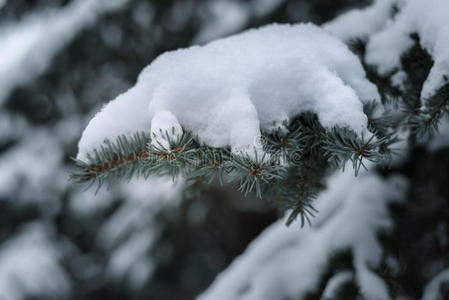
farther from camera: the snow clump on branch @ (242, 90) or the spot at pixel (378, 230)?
My answer is the spot at pixel (378, 230).

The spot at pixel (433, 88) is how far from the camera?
Roughly 36.9 cm from the viewpoint.

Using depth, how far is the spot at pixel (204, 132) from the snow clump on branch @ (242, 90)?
Around 4.4 cm, point to point.

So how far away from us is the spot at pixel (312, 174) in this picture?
About 40.2 cm.

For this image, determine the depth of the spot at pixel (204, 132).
About 34.9 cm from the camera.

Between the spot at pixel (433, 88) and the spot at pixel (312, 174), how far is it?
Estimated: 12.0 cm.

